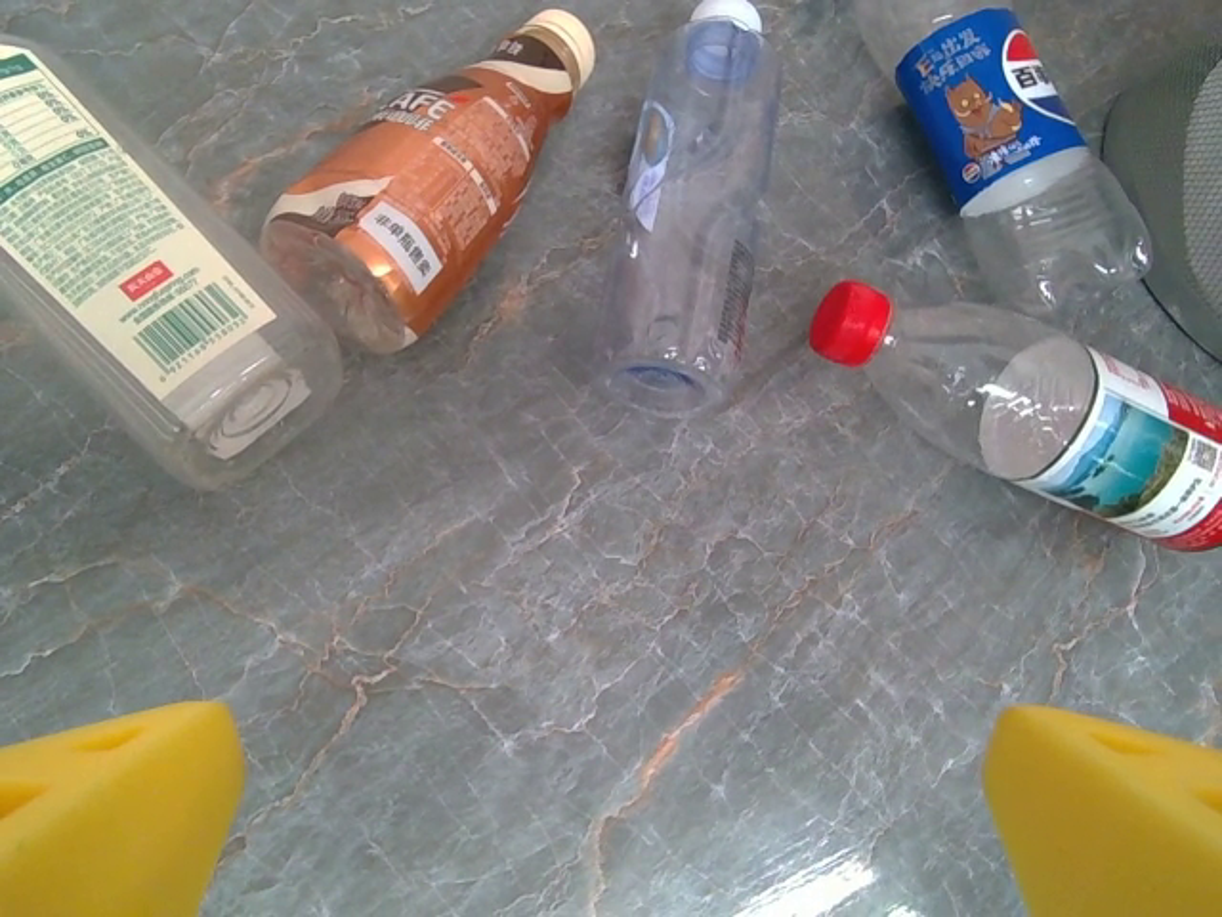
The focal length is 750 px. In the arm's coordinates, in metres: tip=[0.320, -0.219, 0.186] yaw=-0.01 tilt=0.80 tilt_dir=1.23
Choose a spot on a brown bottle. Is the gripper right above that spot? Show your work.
Brown bottle: pixel (379, 237)
Going straight down, the gripper lands at: (457, 706)
Offset right in the picture: about -0.036 m
Offset up in the picture: about 0.134 m
Picture right, in the arm's axes = (cos(yaw), sin(yaw)) = (cos(-0.01), sin(-0.01)) = (1.000, -0.010)
Picture up, in the arm's axes = (-sin(yaw), cos(yaw)) = (0.010, 1.000)
Move = offset right * picture right + offset up * picture up = -0.036 * (1.000, -0.010) + 0.134 * (0.010, 1.000) = (-0.035, 0.134) m
Goal = tip + move = (0.320, -0.219) + (-0.035, 0.134) = (0.285, -0.085) m
Distance to move = sqrt((-0.035)^2 + 0.134^2) = 0.138 m
Lined up (within 0.02 m)? 0.138 >= 0.02, so no
